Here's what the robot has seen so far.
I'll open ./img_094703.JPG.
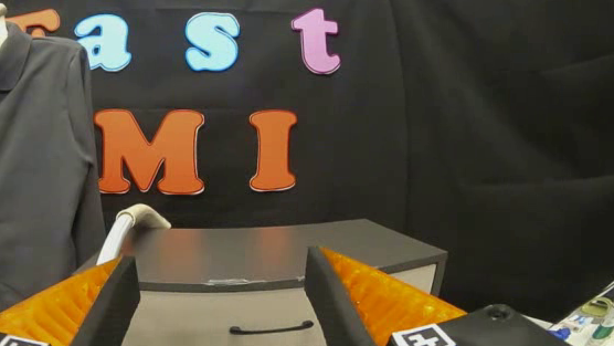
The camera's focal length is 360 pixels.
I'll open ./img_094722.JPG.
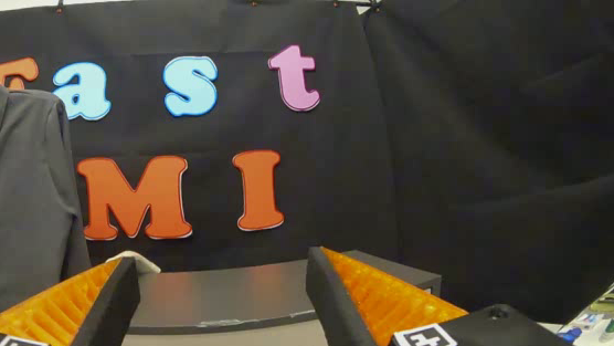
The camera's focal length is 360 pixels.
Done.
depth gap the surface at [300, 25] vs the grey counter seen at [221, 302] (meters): 0.9
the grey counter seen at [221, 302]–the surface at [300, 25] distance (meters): 1.3
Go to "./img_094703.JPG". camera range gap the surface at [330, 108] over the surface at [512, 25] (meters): 0.4
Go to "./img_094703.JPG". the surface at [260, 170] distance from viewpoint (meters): 1.3
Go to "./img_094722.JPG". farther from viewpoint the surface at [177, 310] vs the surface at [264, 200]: surface at [264, 200]
